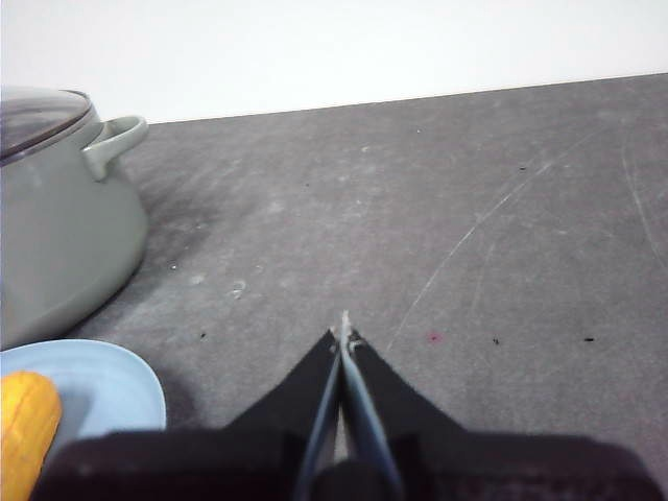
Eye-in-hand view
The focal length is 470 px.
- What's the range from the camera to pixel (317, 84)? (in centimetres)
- Close to 73.2 cm.
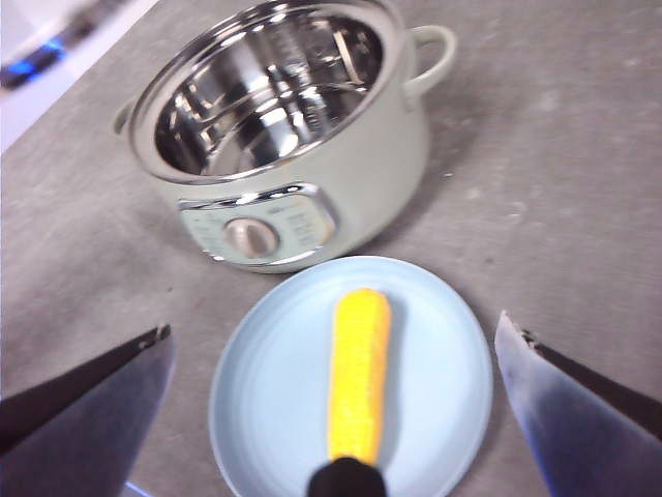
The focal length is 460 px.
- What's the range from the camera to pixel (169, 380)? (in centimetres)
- Close to 11.2 cm.
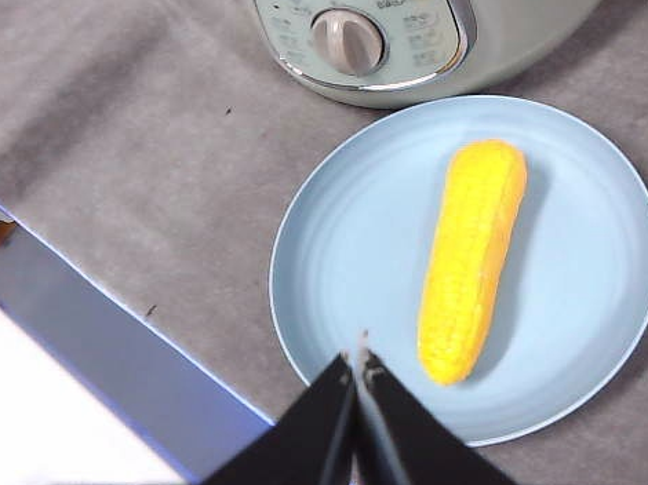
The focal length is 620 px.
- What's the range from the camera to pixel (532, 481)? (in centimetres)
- Close to 27.4 cm.
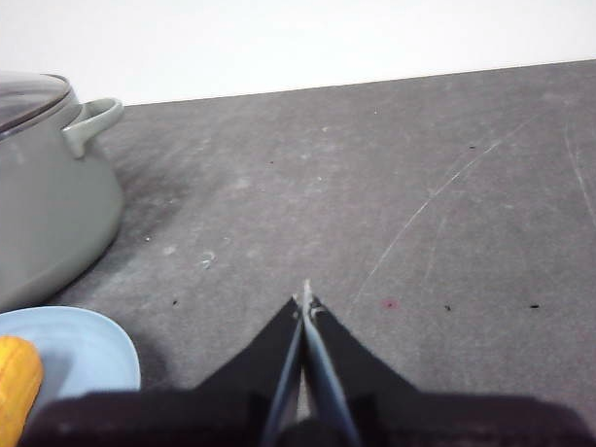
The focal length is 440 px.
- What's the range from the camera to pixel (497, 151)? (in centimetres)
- Close to 45.2 cm.
